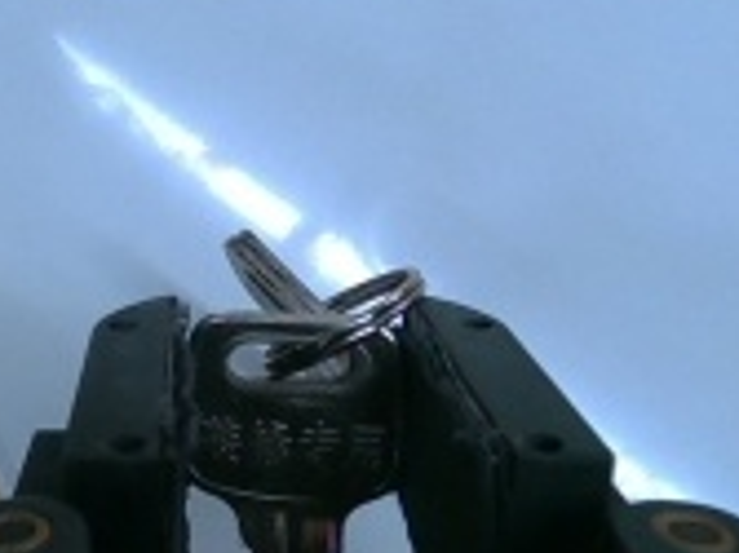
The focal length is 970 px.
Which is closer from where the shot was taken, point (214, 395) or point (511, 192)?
point (214, 395)

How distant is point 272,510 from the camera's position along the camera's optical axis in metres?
0.09

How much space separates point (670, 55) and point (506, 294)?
2.06 inches

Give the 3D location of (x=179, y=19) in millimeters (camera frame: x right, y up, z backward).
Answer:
(-35, 47, -175)

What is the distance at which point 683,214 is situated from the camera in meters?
0.18

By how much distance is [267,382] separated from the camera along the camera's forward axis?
86mm

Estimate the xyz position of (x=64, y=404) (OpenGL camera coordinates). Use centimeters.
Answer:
(-5.3, -2.2, -16.0)

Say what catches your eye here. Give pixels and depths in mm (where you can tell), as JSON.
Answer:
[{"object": "key ring", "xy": [360, 307]}, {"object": "silver key", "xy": [289, 475], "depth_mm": 85}]

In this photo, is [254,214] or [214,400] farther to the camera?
[254,214]

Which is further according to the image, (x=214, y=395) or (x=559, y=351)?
(x=559, y=351)

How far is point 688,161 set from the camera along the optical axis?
7.17 inches

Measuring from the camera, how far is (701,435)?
0.574 ft

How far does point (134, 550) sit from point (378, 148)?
115mm

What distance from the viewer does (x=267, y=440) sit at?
8.6 cm

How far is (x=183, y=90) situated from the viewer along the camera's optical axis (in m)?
0.17

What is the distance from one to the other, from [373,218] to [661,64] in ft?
0.19

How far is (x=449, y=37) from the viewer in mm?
181
